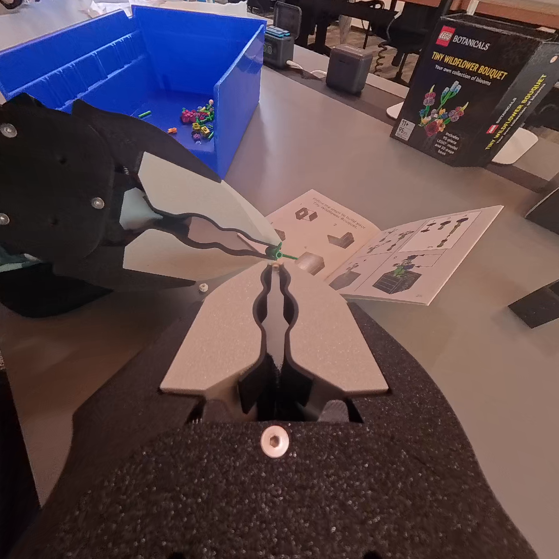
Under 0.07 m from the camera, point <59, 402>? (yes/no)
No
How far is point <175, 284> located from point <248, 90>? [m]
0.331
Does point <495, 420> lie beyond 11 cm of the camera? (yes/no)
Yes
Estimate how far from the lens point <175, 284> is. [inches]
5.6
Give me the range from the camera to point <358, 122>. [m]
0.411
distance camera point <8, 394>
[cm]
16.3
